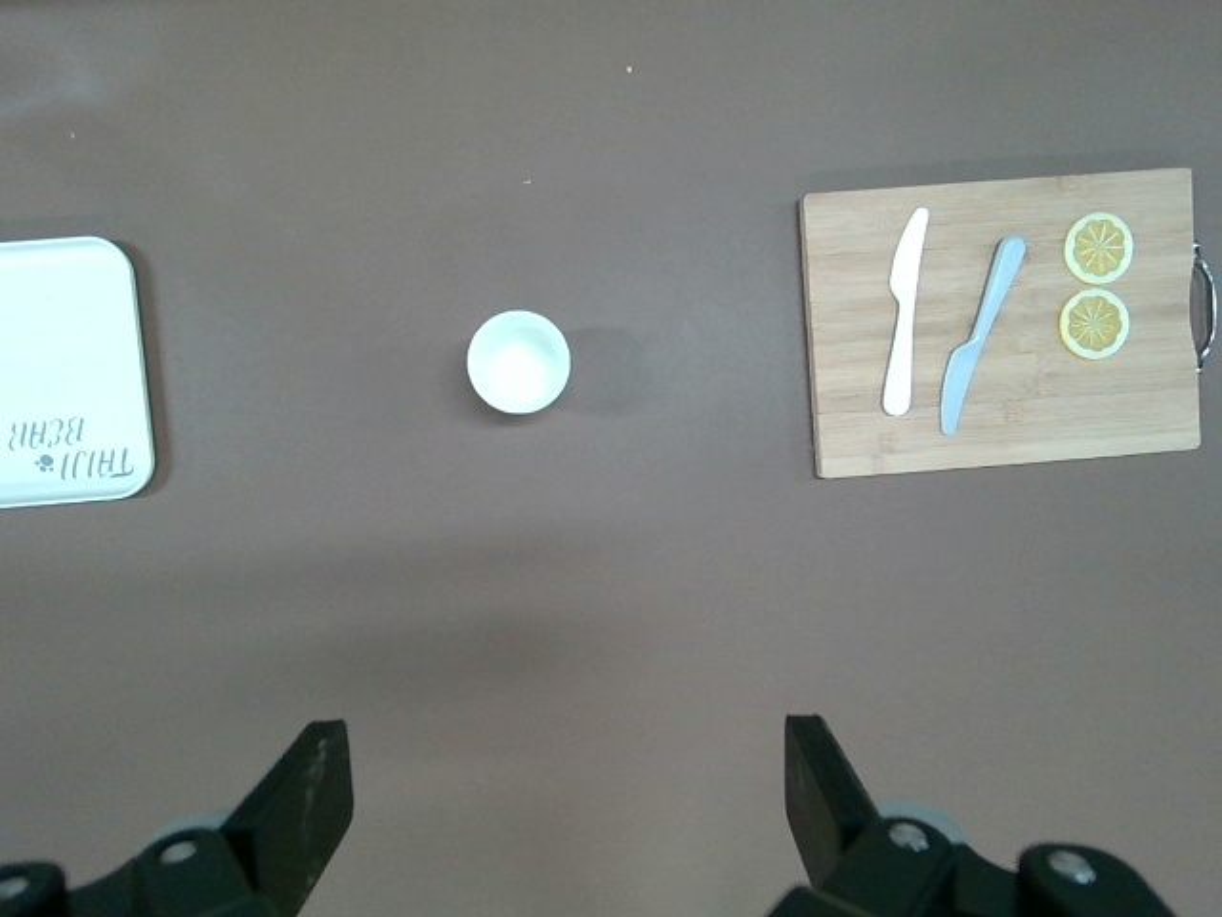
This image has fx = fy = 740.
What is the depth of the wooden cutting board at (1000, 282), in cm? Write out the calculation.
Actual size ≈ 23.6 cm
Edge pixels: (994, 183), (1013, 463)
Apparent size = √((1013 − 994)² + (463 − 183)²) = 281 px
Distance from the camera = focal length × actual size / apparent size = 740 × 23.6 / 281 = 62.1 cm
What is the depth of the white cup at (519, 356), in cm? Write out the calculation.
Actual size ≈ 7.6 cm
Edge pixels: (519, 312), (519, 413)
Apparent size = 413 − 312 = 101 px
Distance from the camera = focal length × actual size / apparent size = 740 × 7.6 / 101 = 55.7 cm
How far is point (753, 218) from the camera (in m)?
0.623
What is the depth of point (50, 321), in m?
0.618
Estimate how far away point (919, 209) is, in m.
0.610
